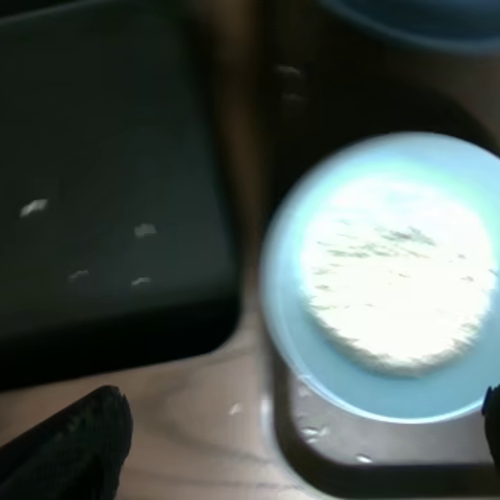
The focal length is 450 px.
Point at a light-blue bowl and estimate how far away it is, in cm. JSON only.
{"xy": [434, 159], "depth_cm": 19.3}
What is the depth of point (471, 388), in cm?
19.6
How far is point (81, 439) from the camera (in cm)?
7.6
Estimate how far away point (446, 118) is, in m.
0.224
